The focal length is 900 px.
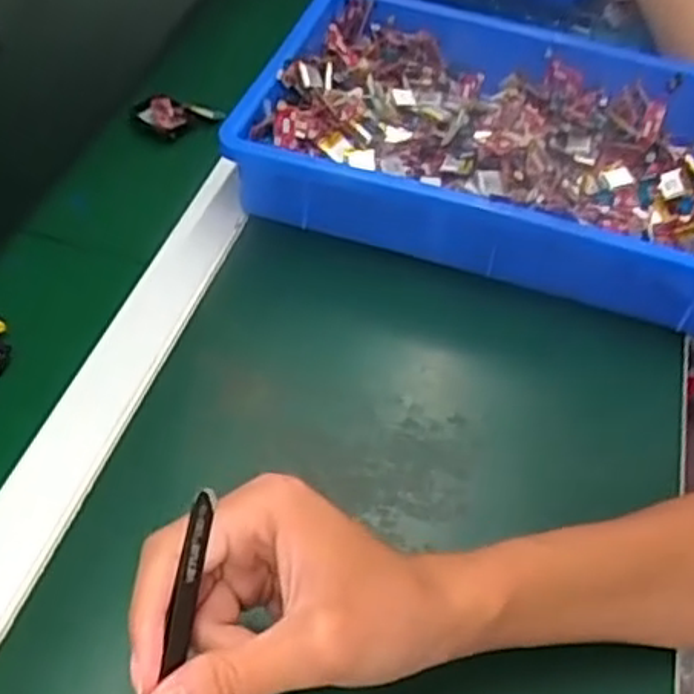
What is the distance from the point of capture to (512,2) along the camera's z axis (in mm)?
807

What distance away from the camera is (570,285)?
0.572 m

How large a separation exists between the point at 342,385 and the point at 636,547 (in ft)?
0.646

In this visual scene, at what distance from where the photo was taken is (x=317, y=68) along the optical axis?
63.9 centimetres

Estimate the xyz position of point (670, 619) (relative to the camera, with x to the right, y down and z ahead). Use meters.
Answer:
(0.142, 0.120, 0.393)

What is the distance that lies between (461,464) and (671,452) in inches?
4.45

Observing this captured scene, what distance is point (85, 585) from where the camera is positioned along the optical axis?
403 millimetres

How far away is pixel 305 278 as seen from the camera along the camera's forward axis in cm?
59.6

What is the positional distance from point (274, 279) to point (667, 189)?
28.2 centimetres

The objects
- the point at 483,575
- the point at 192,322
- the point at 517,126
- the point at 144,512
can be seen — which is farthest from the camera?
the point at 517,126

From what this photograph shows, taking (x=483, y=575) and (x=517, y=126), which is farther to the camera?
(x=517, y=126)

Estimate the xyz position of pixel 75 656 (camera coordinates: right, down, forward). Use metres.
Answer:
(-0.119, 0.136, 0.384)

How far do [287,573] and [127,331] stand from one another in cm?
25.5

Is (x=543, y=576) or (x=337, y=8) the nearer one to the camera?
(x=543, y=576)

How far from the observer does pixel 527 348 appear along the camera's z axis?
56.5cm

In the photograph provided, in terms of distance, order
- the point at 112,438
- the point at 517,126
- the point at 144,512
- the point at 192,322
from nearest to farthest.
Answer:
the point at 144,512
the point at 112,438
the point at 192,322
the point at 517,126

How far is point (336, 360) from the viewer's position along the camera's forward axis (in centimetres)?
54.0

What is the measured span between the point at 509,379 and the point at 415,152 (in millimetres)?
167

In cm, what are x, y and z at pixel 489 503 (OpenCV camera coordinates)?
(7.4, 8.1, 46.5)

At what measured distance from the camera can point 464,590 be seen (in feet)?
1.138

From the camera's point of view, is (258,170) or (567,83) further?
(567,83)

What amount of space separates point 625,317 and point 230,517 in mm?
342

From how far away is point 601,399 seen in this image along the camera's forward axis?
20.82 inches
